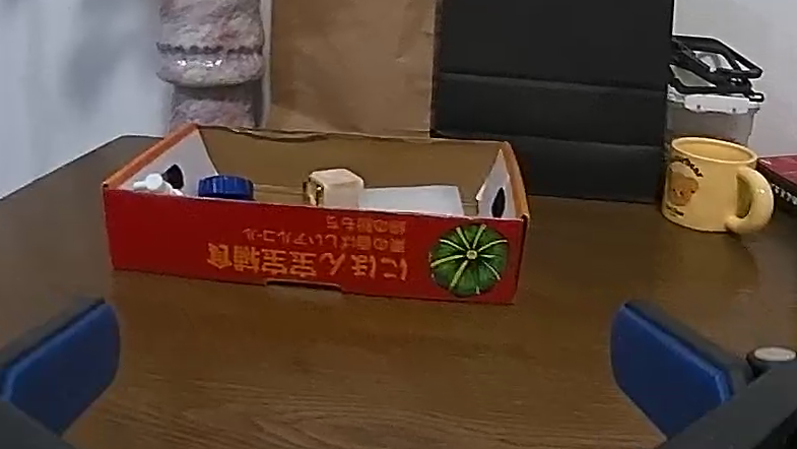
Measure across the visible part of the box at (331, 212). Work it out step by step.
Physical size: about 32.4 cm
Opposite edges: (103, 199), (527, 224)
Size in pixels = sqrt((527 - 103)^2 + (224 - 199)^2) = 425 px
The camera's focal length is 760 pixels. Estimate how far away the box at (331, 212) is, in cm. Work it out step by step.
Depth = focal length * physical size / size in pixels = 760 * 32.4 / 425 = 57.9 cm
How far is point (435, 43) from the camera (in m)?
0.86
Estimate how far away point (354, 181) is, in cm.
73.5
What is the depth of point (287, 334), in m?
0.50
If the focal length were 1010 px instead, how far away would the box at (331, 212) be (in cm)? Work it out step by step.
Depth = focal length * physical size / size in pixels = 1010 * 32.4 / 425 = 77.0 cm
